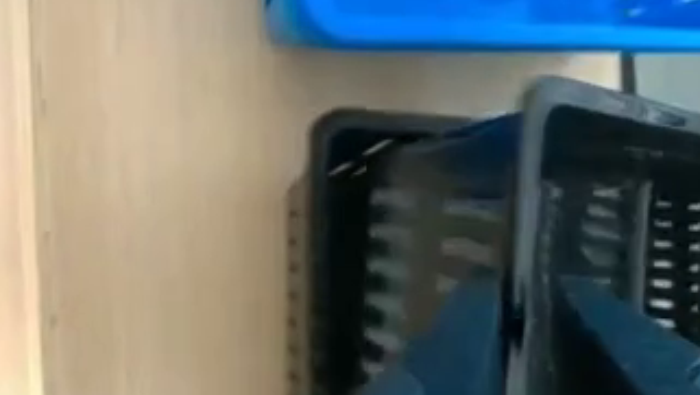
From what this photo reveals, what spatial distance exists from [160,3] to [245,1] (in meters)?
0.023

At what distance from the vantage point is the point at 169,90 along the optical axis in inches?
7.63

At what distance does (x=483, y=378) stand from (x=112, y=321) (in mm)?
138

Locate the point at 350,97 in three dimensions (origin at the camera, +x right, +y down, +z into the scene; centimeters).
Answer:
(0.1, -3.1, 21.6)

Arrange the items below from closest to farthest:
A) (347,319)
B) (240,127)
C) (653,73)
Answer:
(347,319)
(240,127)
(653,73)

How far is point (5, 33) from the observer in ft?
1.033

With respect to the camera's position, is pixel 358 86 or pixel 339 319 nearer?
pixel 339 319

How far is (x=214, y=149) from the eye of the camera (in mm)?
199

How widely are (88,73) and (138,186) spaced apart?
30 millimetres

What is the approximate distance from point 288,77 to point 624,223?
103 mm

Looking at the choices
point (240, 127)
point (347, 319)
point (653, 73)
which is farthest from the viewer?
point (653, 73)

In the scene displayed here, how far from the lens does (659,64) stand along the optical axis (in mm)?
1630

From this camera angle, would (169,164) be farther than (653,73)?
No

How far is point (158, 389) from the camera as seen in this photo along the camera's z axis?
0.192 m

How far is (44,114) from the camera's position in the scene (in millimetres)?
181

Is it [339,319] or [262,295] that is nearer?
[339,319]

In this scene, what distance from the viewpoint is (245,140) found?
20.3 centimetres

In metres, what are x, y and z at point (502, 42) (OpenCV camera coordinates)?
(0.039, -0.039, 0.174)

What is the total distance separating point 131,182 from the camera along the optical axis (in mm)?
190

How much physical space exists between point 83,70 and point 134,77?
0.45 inches

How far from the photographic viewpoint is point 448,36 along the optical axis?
0.164 metres

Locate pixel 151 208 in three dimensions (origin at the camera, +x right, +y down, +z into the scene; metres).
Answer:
(-0.049, 0.003, 0.191)
